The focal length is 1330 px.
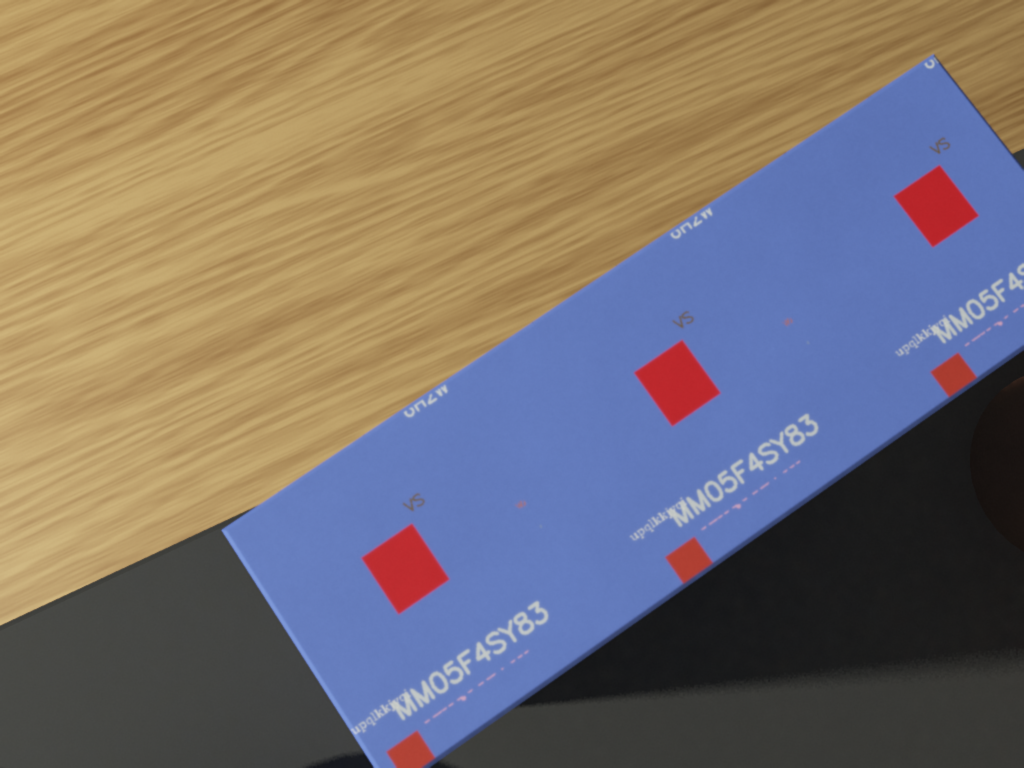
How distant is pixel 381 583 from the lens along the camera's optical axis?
231 mm

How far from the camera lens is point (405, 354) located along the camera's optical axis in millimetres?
1308

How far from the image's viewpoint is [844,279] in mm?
240

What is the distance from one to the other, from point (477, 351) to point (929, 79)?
106.8cm

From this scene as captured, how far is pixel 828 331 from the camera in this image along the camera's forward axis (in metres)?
0.239

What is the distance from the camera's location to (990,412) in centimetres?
43.2

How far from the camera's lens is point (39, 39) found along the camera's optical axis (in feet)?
4.482

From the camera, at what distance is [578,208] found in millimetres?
1334

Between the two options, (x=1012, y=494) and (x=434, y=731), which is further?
(x=1012, y=494)

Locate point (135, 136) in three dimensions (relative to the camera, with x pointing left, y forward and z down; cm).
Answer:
(38.1, 134.8, -25.0)

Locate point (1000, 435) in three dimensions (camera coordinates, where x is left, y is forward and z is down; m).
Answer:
(-0.152, 0.413, 0.016)

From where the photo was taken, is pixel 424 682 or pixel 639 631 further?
pixel 639 631

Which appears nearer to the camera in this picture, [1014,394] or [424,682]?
[424,682]

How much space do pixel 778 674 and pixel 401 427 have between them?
0.770 ft

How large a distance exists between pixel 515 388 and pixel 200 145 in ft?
3.866

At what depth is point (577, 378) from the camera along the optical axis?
23.7 cm

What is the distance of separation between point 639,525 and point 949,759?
242mm

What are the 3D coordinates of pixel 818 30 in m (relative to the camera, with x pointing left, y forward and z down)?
(-0.315, 1.368, -0.363)

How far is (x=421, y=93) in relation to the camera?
1.356 metres

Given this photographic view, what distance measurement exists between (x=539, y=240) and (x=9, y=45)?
581 mm
